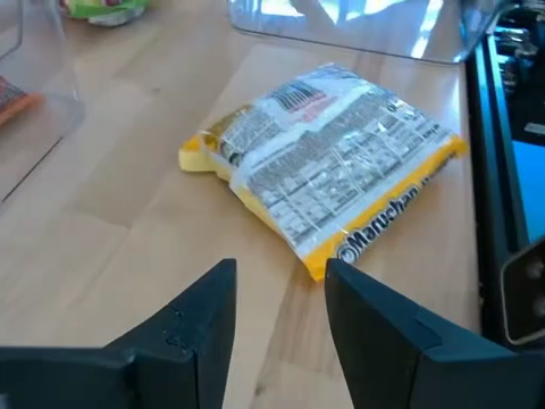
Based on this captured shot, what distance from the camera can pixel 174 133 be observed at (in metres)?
0.262

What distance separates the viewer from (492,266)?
0.673 feet

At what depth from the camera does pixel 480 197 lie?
24.5cm

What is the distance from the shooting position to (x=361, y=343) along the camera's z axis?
8.0cm

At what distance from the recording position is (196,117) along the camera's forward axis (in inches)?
10.78

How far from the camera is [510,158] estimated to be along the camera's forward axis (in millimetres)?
261

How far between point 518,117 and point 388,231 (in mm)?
435

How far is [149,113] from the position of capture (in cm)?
27.5

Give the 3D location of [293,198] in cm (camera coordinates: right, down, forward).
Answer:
(1.1, -0.3, 20.8)

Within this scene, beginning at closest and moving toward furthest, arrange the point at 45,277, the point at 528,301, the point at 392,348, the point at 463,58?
the point at 392,348 < the point at 528,301 < the point at 45,277 < the point at 463,58

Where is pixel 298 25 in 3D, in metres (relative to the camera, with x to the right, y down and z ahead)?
(0.025, -0.179, 0.370)

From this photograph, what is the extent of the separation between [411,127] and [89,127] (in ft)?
0.728

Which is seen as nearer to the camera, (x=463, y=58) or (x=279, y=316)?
(x=279, y=316)

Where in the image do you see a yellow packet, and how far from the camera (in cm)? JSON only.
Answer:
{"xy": [332, 160], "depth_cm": 21.3}

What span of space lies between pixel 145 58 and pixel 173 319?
0.309 meters

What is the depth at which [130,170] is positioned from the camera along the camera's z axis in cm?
24.2

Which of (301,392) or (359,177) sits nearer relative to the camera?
(301,392)

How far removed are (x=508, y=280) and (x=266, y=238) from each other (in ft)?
0.402
